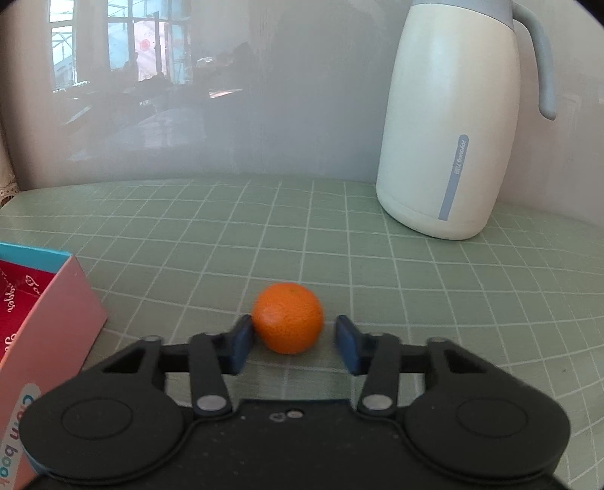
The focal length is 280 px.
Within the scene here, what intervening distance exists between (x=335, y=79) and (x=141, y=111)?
0.265m

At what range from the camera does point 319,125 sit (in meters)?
0.310

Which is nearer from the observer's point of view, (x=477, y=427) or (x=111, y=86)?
(x=477, y=427)

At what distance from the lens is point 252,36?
249 millimetres

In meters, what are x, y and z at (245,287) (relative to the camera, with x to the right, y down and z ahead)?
(-0.035, 0.022, 0.196)

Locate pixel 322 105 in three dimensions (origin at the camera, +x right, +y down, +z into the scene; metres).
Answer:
(0.032, -0.176, 0.294)

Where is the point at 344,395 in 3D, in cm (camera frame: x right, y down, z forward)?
(2.6, 7.4, 13.4)

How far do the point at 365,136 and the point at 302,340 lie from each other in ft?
0.872

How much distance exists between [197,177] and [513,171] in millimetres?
429

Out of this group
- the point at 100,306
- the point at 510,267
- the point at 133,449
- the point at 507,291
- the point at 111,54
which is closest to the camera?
the point at 133,449

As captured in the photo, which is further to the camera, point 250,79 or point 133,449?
point 250,79

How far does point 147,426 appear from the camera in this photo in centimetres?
4.4

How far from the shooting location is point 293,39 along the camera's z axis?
0.249 metres

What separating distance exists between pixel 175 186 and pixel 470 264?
0.330 m

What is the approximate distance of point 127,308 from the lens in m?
0.174

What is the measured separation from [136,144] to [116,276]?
250mm

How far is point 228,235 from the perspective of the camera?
24.2 cm

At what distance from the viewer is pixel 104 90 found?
0.957 ft

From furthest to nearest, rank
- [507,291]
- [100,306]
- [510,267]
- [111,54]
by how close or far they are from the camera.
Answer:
[111,54] > [510,267] > [507,291] > [100,306]

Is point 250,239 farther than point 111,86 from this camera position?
No

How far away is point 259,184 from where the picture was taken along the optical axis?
12.43 inches

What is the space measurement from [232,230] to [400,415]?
0.218 meters

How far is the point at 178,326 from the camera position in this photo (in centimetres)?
16.6
